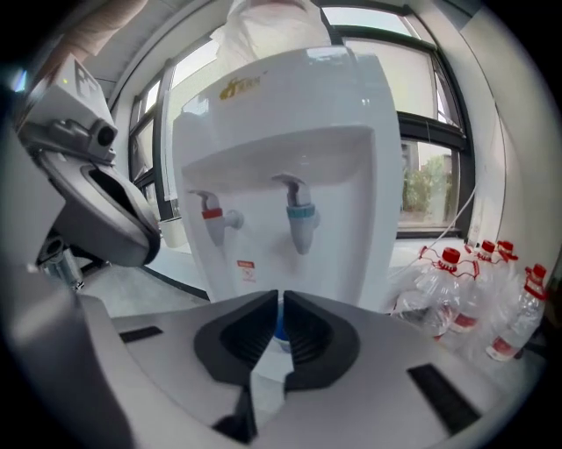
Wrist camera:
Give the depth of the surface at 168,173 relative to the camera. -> It's roughly 1.044 m from the lens.
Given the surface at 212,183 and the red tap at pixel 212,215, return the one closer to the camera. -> The red tap at pixel 212,215 is closer to the camera.
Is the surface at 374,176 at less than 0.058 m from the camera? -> no
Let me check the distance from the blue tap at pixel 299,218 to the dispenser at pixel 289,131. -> I'd say 0.082 m.
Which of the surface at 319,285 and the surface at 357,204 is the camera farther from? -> The surface at 319,285 is deeper.
